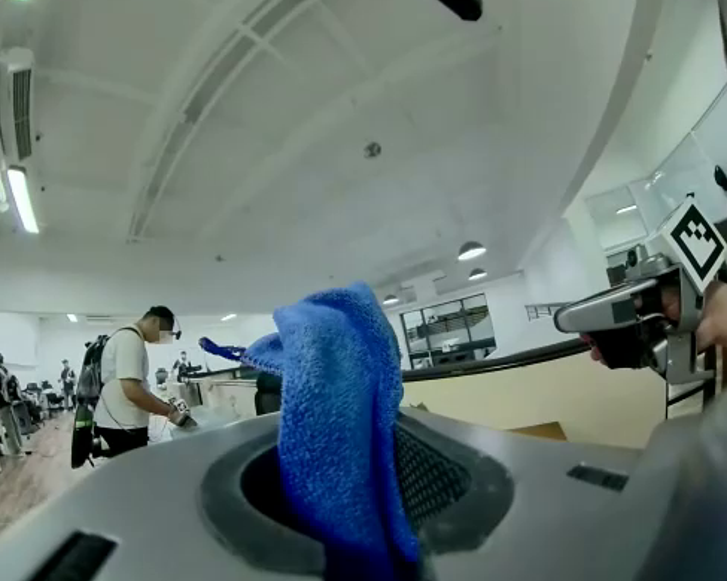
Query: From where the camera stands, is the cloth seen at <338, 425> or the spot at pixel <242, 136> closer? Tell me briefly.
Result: The cloth seen at <338, 425> is closest.
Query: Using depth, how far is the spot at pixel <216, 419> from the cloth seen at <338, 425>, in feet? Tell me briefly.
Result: About 6.8 feet.
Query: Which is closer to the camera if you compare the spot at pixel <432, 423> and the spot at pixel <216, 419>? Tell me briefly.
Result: That's the spot at pixel <432, 423>.
